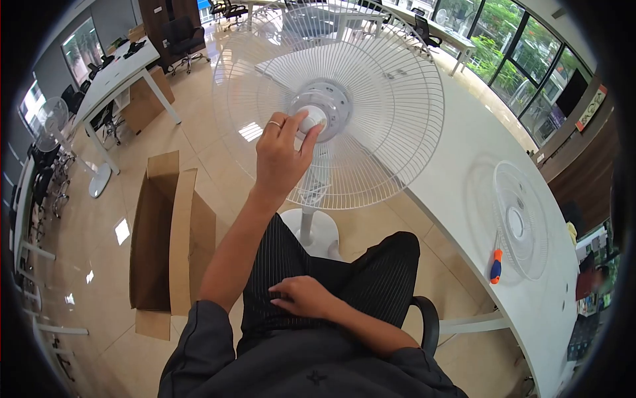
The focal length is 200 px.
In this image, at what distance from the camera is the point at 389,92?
314 millimetres

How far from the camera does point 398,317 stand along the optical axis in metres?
0.454

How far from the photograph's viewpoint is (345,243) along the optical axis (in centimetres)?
125.0

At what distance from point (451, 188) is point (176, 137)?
2.166 meters

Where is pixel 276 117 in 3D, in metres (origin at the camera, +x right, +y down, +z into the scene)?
(-0.053, -0.113, 0.260)

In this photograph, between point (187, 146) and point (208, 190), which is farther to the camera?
point (187, 146)

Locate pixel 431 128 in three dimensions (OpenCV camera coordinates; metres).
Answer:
(0.210, -0.131, 0.308)

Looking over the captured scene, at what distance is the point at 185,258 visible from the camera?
61.5cm

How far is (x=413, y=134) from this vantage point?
0.343 m

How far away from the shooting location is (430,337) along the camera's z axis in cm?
39.6

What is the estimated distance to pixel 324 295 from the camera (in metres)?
0.369

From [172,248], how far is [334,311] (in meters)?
0.652

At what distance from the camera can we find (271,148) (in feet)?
0.804

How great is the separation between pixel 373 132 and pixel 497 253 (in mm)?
521

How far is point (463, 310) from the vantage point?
105.3 cm

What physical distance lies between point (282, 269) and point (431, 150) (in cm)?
48.3

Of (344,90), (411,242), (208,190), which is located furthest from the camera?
(208,190)

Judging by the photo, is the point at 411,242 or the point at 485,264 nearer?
the point at 485,264

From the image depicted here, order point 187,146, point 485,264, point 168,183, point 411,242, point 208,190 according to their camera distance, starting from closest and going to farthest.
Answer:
point 485,264, point 411,242, point 168,183, point 208,190, point 187,146

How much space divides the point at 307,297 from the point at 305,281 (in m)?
0.035

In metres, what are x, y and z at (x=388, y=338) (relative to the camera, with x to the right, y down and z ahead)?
(0.144, 0.273, 0.317)

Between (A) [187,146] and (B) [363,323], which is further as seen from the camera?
(A) [187,146]

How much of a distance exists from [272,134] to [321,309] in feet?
1.035
